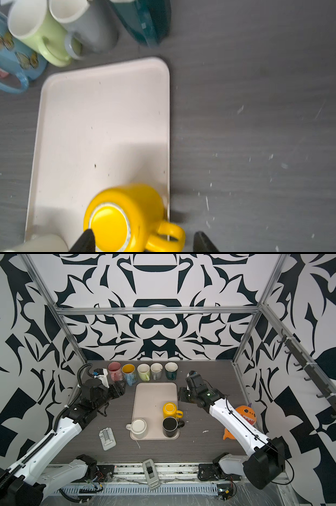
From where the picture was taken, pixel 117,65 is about 0.330 metres away.
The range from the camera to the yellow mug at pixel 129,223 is 0.183 metres.
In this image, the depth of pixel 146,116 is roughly 0.309 metres.
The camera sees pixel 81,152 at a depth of 0.320 metres.
